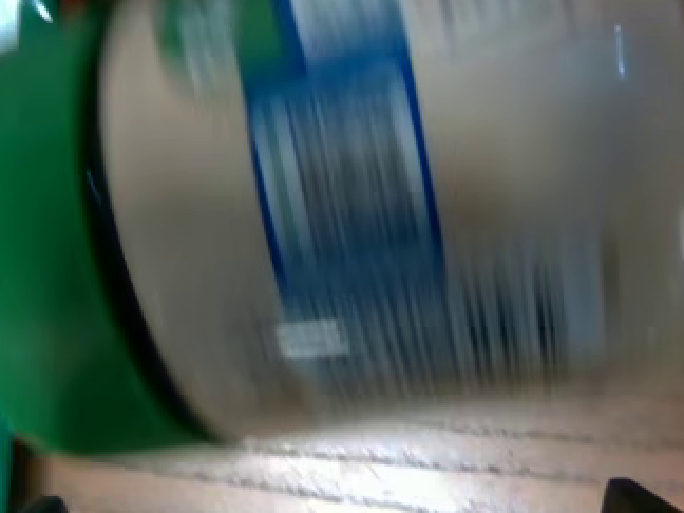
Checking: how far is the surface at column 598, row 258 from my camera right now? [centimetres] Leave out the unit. 6.6
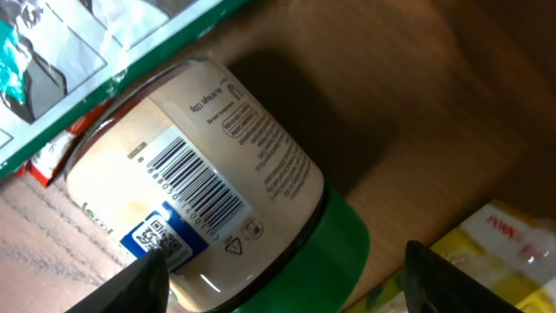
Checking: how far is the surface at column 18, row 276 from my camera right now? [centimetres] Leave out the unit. 16.8
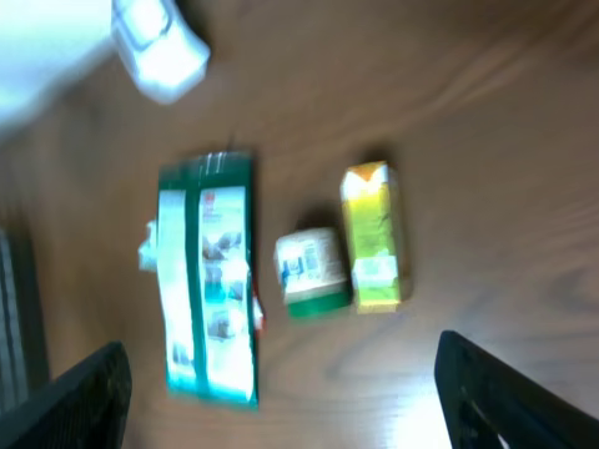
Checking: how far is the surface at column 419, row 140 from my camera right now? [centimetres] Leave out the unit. 42.0
